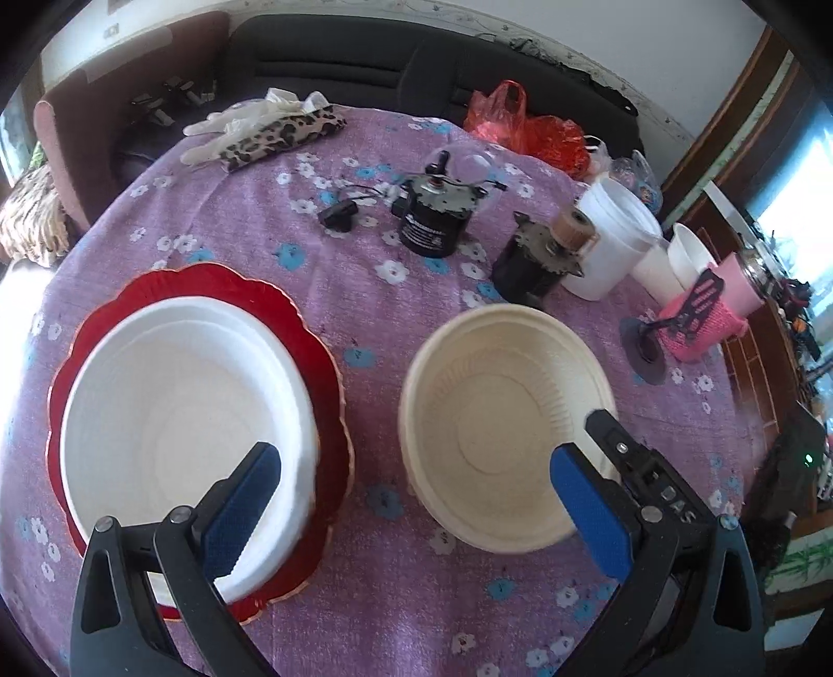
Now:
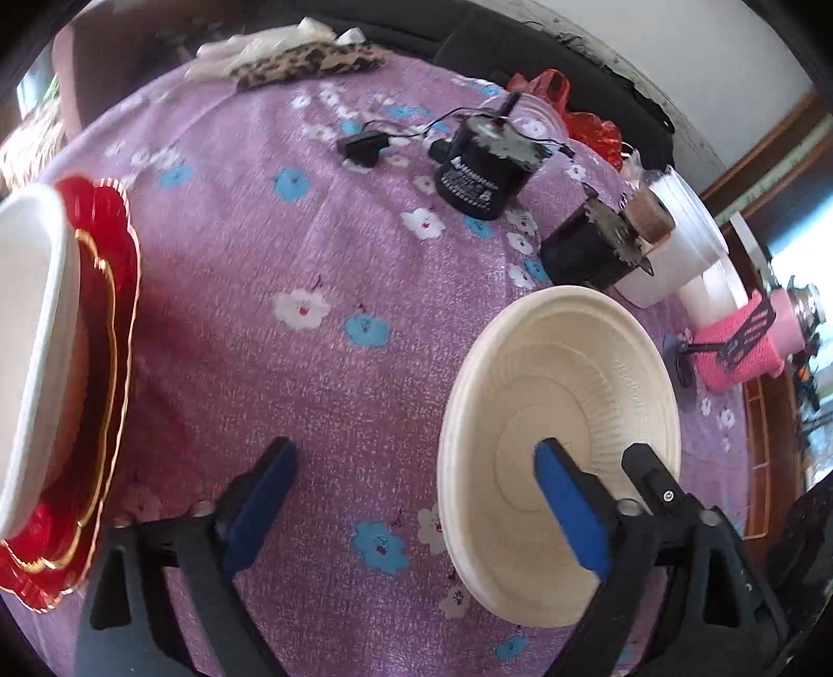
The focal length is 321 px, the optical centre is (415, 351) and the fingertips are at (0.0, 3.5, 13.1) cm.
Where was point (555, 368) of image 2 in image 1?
[499, 365]
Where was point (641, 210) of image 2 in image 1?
[561, 226]
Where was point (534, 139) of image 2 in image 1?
[470, 184]
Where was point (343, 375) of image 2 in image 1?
[346, 389]
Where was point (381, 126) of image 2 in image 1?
[352, 190]
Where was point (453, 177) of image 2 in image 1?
[410, 230]
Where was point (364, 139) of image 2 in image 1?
[338, 212]
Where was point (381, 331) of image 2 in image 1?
[369, 357]
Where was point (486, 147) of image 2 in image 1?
[428, 205]
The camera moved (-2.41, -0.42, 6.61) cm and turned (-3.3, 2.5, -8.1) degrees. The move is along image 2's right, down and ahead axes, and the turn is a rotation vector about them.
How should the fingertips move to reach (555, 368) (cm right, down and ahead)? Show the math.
In image 1: (499, 365)
Lens distortion: too large to triangulate
Depth by eye ~ 15.9 cm
Right of the camera ~ 7.4 cm
Down from the camera ~ 0.9 cm
Offset = (right, down, depth) - fingertips = (7.4, 0.9, 15.9) - (0.0, 3.5, 13.1) = (7.4, -2.6, 2.8) cm
Between the fingers? no
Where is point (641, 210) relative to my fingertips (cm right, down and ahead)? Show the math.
In image 1: (561, 226)
Lens distortion: too large to triangulate
Depth by eye ~ 14.6 cm
Right of the camera ~ 13.8 cm
Down from the camera ~ -8.7 cm
Offset = (right, down, depth) - fingertips = (13.8, -8.7, 14.6) - (0.0, 3.5, 13.1) = (13.8, -12.2, 1.5) cm
Between the fingers? no
